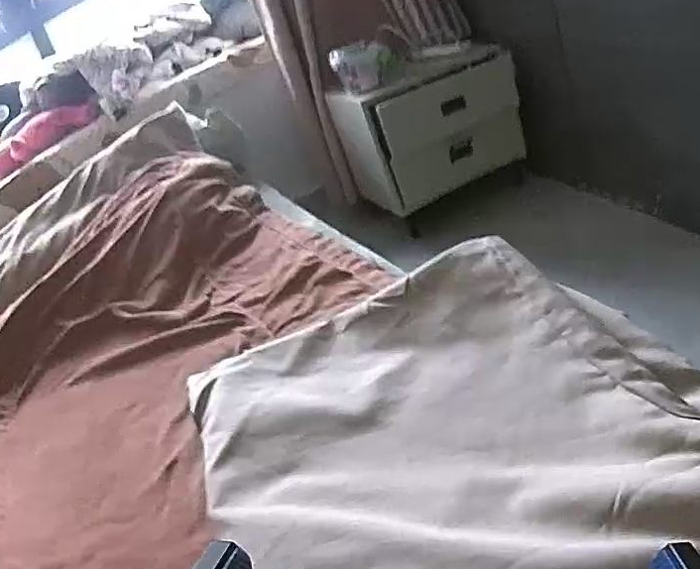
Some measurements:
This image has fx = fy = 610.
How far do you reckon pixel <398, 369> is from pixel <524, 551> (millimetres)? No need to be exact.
~178 millimeters.

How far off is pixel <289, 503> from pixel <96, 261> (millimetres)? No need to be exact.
~567 millimeters.

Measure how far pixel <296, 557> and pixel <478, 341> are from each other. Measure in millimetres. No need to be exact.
~184 millimeters.

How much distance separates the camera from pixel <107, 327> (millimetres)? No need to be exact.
~752 millimeters.

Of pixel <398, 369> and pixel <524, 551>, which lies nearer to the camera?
Pixel <524, 551>.

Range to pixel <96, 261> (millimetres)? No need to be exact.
~809 millimeters.

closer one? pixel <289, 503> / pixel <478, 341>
Pixel <289, 503>.

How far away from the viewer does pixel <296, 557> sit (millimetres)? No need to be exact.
~319 millimeters.

